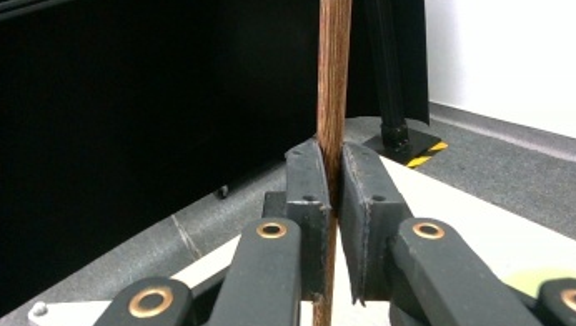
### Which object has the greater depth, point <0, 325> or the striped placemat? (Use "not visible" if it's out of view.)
not visible

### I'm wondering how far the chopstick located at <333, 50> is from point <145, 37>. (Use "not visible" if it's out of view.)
4.2 ft

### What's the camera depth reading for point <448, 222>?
1.7 ft

